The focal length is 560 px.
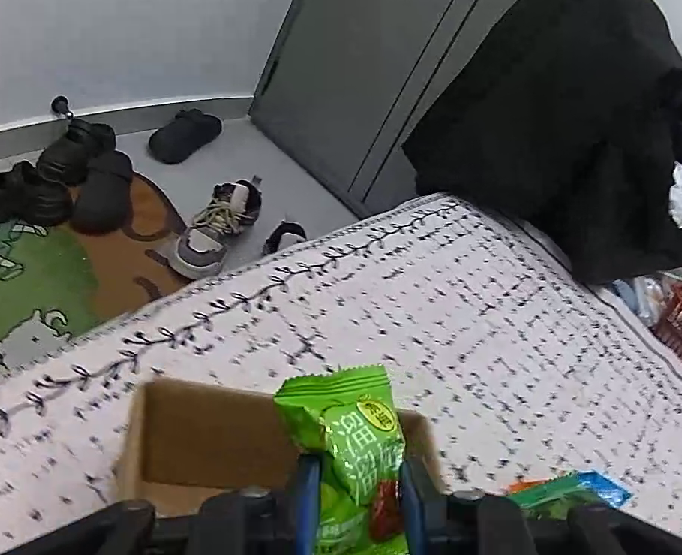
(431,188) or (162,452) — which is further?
(431,188)

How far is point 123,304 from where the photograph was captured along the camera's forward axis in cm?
96.2

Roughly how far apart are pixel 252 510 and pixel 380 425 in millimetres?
60

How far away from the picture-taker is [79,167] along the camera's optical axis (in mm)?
1098

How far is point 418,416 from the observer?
288mm

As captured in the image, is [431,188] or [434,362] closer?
[434,362]

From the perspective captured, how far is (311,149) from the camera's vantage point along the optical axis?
61.88 inches

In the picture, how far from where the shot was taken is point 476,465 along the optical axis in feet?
1.333

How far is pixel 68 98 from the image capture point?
3.868ft

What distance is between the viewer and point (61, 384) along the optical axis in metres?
0.320

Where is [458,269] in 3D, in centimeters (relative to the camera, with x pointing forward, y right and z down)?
(58.8, 12.4, -0.9)

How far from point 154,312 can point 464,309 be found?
0.300 m

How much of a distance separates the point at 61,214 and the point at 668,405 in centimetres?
109.6

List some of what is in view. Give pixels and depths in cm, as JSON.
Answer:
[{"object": "cardboard box", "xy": [211, 444], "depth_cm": 28.3}, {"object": "light green packet", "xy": [361, 466], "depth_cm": 14.1}]

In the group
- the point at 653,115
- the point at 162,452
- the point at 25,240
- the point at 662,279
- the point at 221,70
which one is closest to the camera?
the point at 162,452

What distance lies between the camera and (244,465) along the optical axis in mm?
298

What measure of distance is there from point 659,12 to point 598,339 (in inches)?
22.59

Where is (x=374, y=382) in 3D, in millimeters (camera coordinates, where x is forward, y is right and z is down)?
(164, 10, 31)
